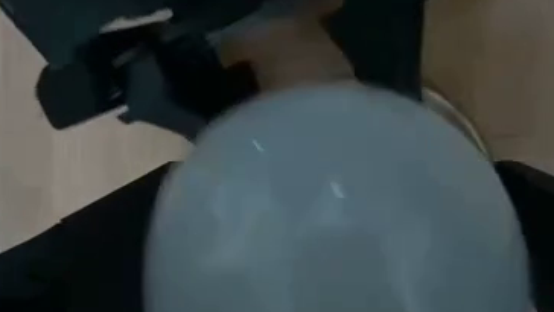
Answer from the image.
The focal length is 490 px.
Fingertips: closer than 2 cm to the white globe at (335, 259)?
nope
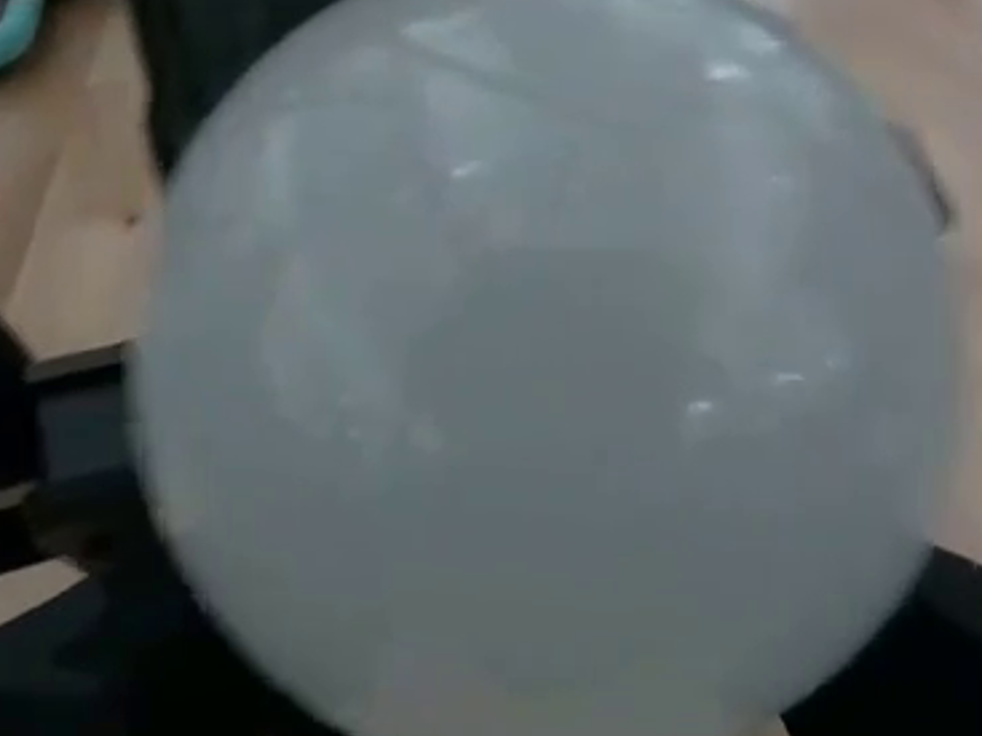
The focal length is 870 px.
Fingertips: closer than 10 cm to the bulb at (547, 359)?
yep
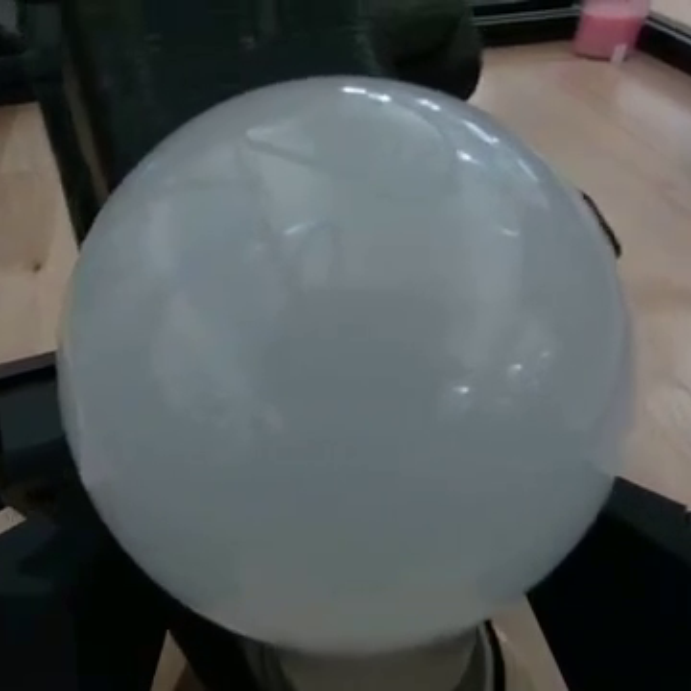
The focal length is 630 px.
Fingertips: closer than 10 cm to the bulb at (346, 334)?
yep
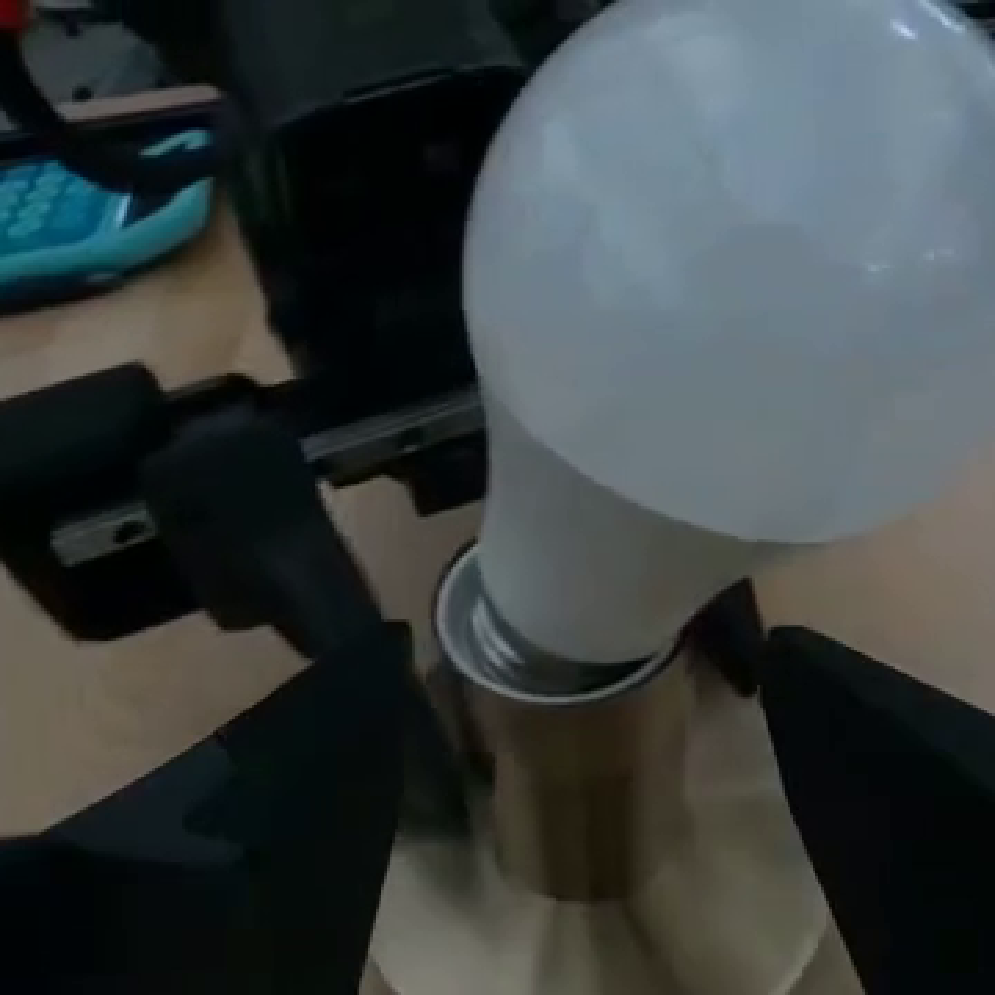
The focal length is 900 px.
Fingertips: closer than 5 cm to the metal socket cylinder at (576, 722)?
yep
